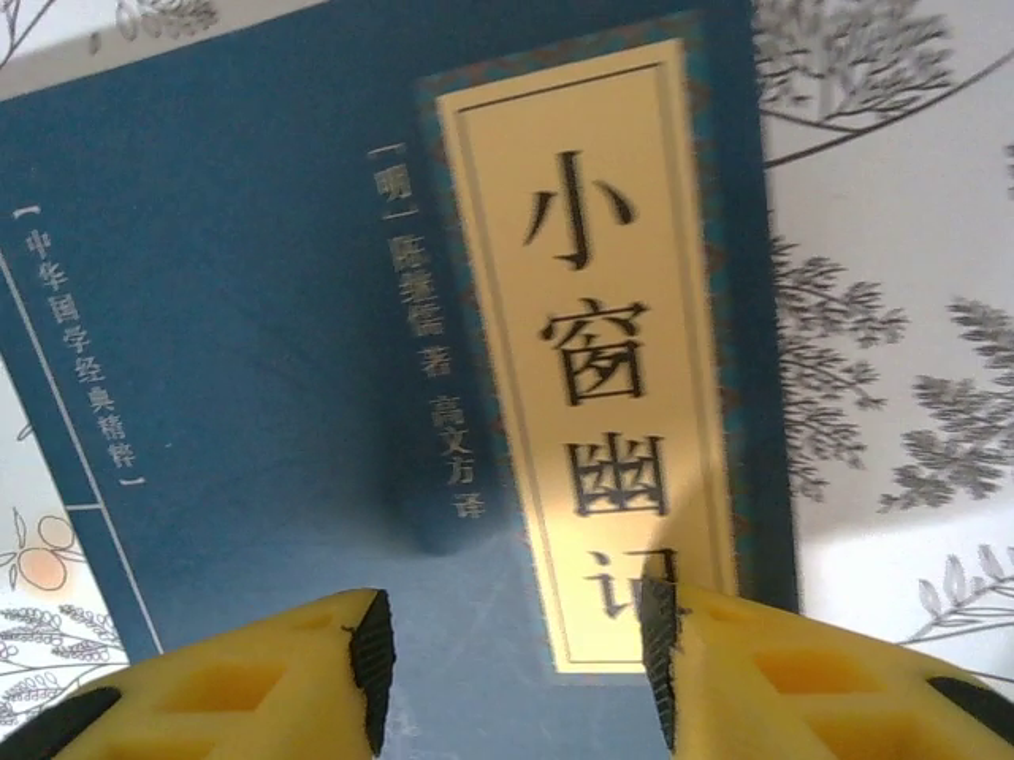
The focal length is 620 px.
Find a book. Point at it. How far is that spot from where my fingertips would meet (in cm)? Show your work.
Where the fingertips would meet: at (519, 615), depth ≈ 9.3 cm
Book: at (385, 300), depth ≈ 10.0 cm
Ahead = object depth - fingertip depth = 10.0 - 9.3 = 0.7 cm
Right of the fingertips ≈ -2.1 cm
Down from the fingertips ≈ -4.8 cm
Distance = sqrt(ahead^2 + right^2 + down^2) = sqrt(0.7^2 + (-2.1)^2 + (-4.8)^2) = 5.3 cm
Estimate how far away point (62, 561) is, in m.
0.13
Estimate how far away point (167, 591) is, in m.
0.12
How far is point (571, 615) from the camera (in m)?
0.11
